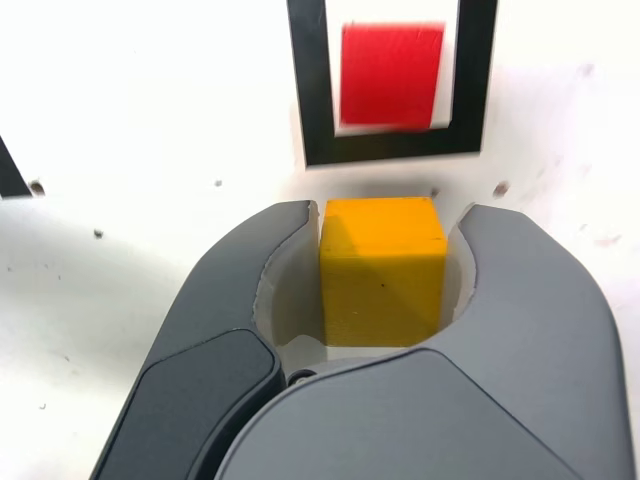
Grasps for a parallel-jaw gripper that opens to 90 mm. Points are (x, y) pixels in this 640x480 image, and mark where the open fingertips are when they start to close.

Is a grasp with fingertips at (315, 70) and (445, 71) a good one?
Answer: Yes

